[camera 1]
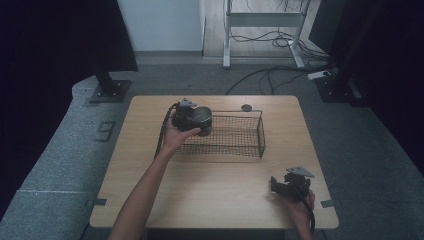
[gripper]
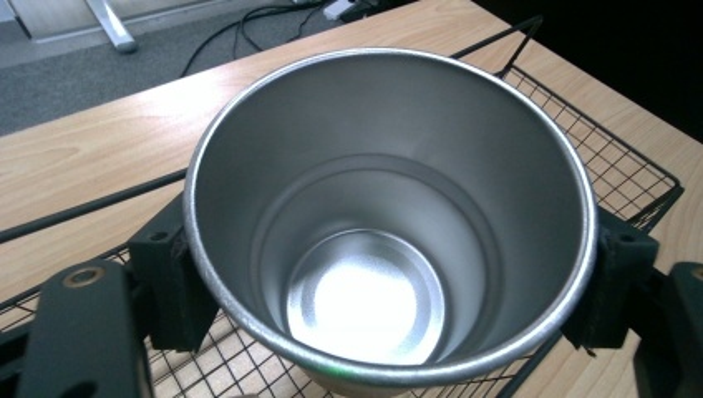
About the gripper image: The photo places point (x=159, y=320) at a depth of 0.08 metres.
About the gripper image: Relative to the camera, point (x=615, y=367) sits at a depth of 0.23 metres.
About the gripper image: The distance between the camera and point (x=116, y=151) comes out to 0.28 metres.
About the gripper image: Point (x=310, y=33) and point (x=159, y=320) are 1.66 metres apart.
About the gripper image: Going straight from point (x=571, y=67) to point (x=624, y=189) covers 0.19 metres.
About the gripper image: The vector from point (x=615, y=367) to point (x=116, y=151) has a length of 0.39 metres.
